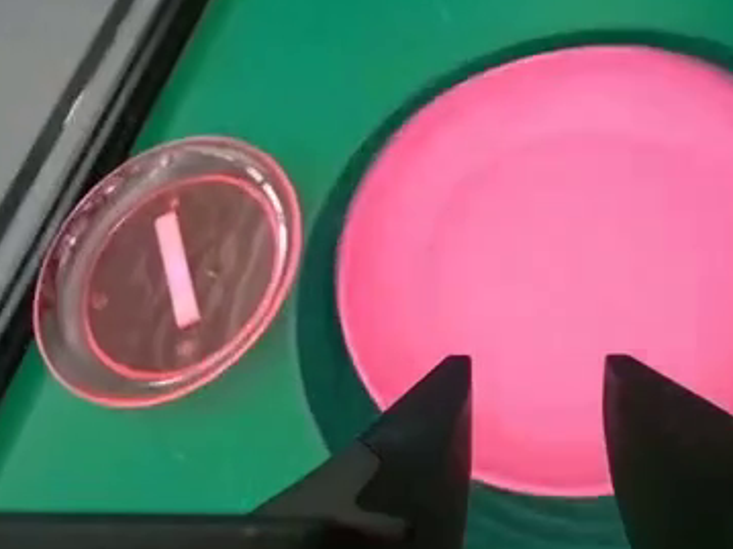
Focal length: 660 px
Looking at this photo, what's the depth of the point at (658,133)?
28 cm
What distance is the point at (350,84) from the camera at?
40 cm
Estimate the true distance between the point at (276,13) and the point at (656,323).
33 cm
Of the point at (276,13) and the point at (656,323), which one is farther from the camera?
The point at (276,13)
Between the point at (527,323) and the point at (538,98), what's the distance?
10 cm
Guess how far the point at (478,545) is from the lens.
23 cm
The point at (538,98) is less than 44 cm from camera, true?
Yes
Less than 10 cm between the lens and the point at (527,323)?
No
